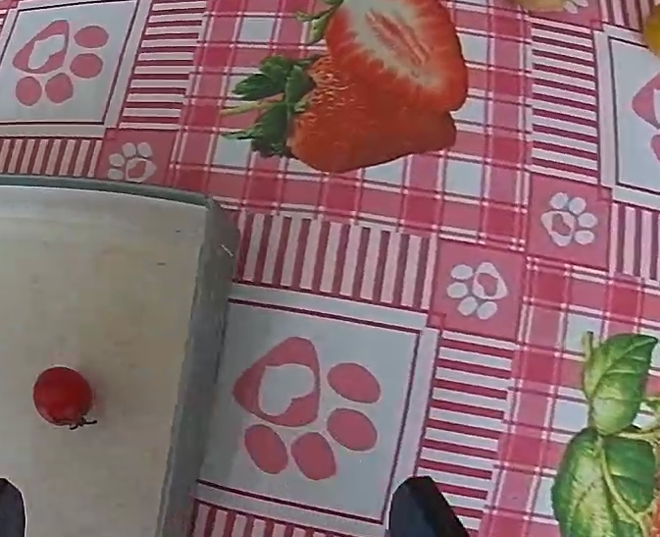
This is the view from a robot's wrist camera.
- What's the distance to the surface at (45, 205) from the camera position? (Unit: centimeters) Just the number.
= 19.6
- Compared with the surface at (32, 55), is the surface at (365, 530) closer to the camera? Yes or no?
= yes
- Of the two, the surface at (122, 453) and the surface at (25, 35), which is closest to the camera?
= surface at (122, 453)
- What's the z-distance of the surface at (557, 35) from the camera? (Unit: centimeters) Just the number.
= 20.4
